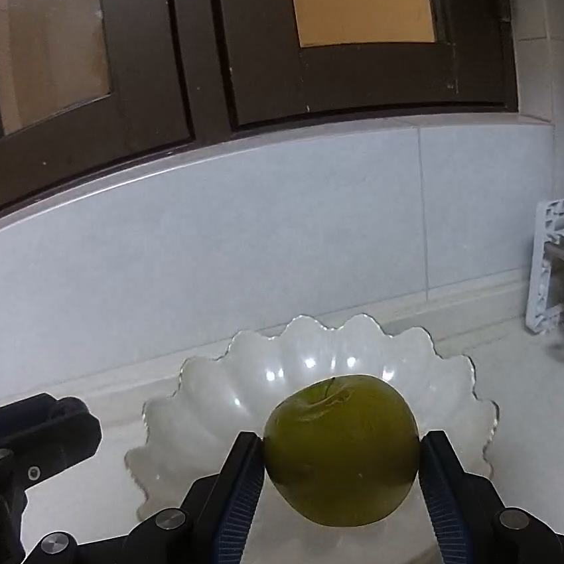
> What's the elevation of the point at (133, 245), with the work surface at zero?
18.7 centimetres.
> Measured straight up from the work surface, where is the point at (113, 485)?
0.0 centimetres.
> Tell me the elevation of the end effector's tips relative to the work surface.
17.8 centimetres.
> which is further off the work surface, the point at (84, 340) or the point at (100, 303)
The point at (100, 303).
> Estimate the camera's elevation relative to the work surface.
27.6 centimetres.
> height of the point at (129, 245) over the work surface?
18.8 centimetres.
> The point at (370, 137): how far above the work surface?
24.2 centimetres.
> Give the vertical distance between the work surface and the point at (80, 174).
26.7 centimetres.
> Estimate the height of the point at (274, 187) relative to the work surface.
20.8 centimetres.
